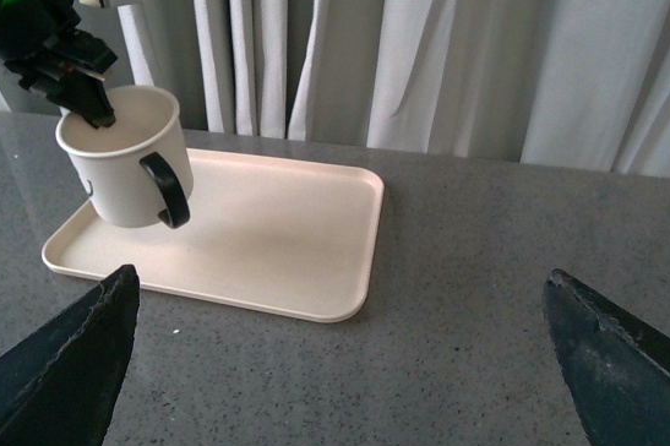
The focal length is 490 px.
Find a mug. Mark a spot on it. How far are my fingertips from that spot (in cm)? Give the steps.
Where the fingertips would meet: pixel (340, 282), depth ≈ 10.0 cm
Mug: pixel (131, 163), depth ≈ 36.4 cm
Forward = object depth - fingertip depth = 36.4 - 10.0 = 26.4 cm
Right of the fingertips ≈ -13.5 cm
Down from the fingertips ≈ -2.9 cm
Total distance = sqrt(forward^2 + right^2 + down^2) = sqrt(26.4^2 + (-13.5)^2 + (-2.9)^2) = 29.8 cm
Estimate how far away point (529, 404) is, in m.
0.336
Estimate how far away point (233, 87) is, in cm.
64.7
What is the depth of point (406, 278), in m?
0.441
